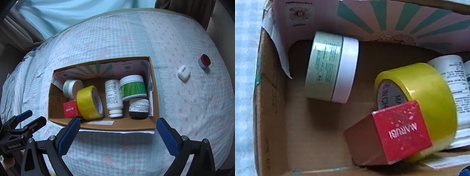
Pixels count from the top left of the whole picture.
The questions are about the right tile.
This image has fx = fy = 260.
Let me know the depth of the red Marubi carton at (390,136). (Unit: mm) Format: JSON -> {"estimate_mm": 193}
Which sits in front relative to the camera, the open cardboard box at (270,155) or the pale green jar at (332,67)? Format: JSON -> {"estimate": "open cardboard box"}
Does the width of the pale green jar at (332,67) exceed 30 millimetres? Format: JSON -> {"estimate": true}
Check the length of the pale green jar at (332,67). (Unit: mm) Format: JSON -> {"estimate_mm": 64}
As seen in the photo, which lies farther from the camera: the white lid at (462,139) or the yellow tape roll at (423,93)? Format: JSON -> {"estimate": "white lid"}
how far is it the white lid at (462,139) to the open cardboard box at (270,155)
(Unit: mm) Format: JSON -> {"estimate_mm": 206}
